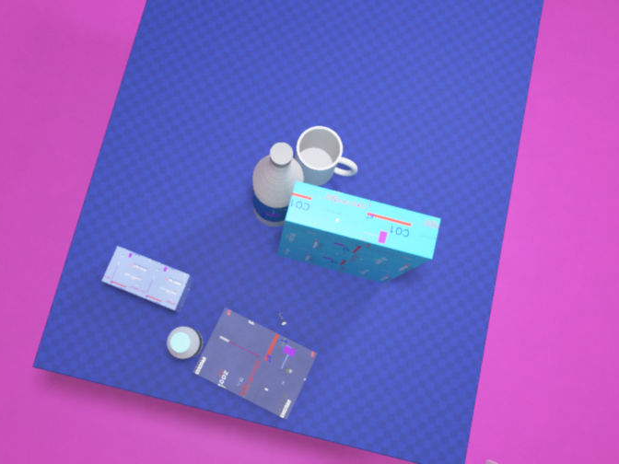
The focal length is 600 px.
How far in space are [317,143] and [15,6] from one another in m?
1.23

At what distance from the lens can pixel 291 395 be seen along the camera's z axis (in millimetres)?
997

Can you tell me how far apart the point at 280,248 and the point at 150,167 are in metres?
0.29

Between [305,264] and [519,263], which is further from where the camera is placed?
[519,263]

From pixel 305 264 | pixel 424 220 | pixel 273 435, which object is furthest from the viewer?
pixel 273 435

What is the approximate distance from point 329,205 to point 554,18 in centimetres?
146.1

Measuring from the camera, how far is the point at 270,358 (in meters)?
1.00

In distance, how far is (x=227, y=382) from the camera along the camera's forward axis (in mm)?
992

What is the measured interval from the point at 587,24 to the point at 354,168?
4.190 feet

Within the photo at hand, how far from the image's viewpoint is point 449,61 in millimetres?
1167

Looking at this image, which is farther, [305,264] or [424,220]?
[305,264]

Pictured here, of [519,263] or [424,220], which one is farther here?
[519,263]

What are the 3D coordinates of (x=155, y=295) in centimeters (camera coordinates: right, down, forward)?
(-25.2, 10.3, 96.6)

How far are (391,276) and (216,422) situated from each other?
0.83 metres

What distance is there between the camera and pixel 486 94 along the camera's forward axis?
3.808 ft

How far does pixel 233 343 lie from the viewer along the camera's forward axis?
1.00 meters

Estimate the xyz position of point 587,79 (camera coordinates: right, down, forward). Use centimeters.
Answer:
(82.9, -45.7, 186.3)

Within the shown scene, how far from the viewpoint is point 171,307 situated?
96.5cm

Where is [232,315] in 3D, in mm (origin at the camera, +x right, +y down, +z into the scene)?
(-130, 141, 1013)

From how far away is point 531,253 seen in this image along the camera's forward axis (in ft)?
5.72

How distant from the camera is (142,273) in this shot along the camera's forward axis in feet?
3.19

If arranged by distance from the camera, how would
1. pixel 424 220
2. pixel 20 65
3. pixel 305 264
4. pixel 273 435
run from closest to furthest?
1. pixel 424 220
2. pixel 305 264
3. pixel 273 435
4. pixel 20 65

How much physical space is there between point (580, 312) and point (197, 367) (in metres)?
1.19
